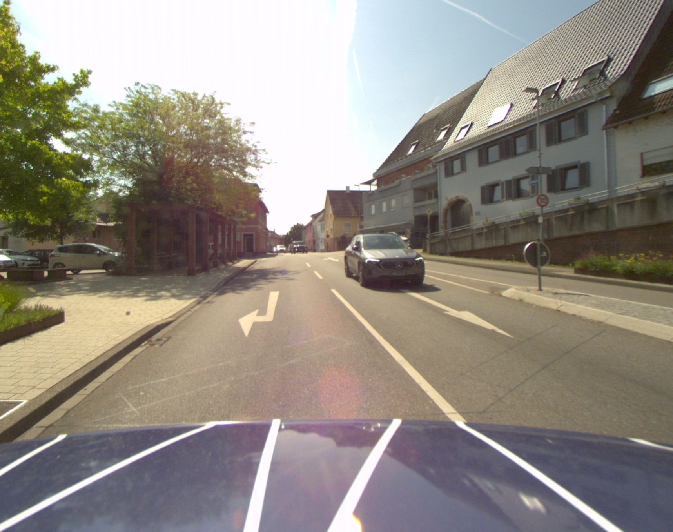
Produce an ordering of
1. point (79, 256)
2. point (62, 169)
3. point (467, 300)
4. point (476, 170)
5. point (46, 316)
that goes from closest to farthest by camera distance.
point (46, 316) → point (467, 300) → point (62, 169) → point (79, 256) → point (476, 170)

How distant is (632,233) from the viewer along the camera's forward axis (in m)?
15.4

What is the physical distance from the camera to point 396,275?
10.9 meters

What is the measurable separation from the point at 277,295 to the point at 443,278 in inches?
249

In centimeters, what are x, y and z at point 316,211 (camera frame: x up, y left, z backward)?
(1214, 485, -7818)

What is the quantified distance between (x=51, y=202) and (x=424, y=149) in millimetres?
32861

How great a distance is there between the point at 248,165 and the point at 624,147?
1884cm

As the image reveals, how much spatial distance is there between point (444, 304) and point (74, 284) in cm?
1178

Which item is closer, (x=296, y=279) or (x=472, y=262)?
(x=296, y=279)

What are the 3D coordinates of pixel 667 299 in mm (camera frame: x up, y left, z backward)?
(-762, -8047, -10493)

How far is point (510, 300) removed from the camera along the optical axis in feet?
29.5

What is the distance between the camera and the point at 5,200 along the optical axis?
9.42 m

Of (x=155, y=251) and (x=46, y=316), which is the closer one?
(x=46, y=316)

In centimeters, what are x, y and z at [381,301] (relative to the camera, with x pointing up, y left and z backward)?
(-85, -101, -914)

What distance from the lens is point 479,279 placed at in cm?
1355

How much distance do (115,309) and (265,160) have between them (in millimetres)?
16825

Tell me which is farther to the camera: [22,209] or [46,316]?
[22,209]

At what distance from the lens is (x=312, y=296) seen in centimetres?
983

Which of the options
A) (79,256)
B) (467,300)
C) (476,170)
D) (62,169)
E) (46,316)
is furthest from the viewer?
(476,170)

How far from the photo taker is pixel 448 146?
103 feet

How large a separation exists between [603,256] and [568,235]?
1586 millimetres

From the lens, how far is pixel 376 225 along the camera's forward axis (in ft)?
135

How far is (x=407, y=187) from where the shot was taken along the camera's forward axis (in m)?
36.4
